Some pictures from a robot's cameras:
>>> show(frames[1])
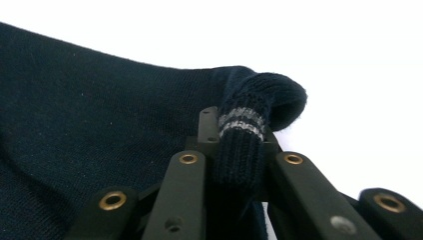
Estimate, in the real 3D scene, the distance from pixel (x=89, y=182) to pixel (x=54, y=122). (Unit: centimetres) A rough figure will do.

Around 7 centimeters.

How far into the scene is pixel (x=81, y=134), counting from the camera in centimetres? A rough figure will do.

Around 16 centimeters.

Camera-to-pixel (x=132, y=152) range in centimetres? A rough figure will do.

Around 15 centimeters.

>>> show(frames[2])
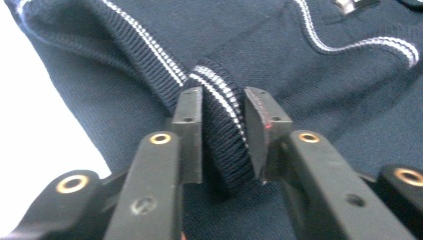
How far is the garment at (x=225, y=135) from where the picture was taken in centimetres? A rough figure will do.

Around 10 centimeters.

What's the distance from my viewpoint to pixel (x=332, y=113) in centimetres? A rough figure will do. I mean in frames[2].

Around 15 centimeters.

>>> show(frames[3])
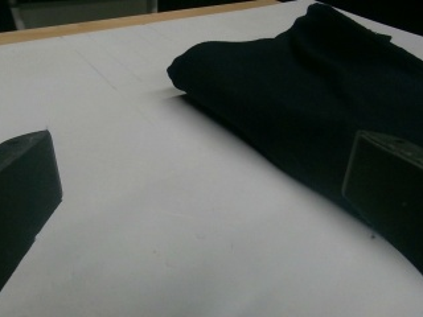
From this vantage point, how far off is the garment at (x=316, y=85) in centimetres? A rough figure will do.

Around 29 centimeters.

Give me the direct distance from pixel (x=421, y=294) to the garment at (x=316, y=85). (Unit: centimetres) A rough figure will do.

Around 19 centimeters.

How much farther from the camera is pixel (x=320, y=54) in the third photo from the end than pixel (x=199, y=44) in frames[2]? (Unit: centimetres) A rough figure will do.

6 centimeters.

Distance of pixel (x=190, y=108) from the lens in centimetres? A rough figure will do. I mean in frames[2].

Around 9 centimeters.

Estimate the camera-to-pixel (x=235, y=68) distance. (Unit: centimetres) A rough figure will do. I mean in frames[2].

Around 12 centimeters.

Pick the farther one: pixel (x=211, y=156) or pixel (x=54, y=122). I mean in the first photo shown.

Pixel (x=54, y=122).

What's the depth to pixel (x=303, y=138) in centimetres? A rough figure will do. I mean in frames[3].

Around 21 centimeters.

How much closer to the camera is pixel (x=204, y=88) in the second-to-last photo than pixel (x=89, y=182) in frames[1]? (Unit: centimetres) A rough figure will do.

2 centimeters.

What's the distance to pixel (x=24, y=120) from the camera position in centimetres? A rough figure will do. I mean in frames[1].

Around 17 centimeters.

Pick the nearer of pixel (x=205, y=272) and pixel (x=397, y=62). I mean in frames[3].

Pixel (x=205, y=272).

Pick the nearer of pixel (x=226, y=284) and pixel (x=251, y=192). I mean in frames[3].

Pixel (x=226, y=284).

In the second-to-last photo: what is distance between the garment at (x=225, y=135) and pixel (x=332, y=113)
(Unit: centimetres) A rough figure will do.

Around 9 centimeters.

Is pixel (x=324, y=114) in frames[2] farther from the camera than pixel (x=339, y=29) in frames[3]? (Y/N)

N.

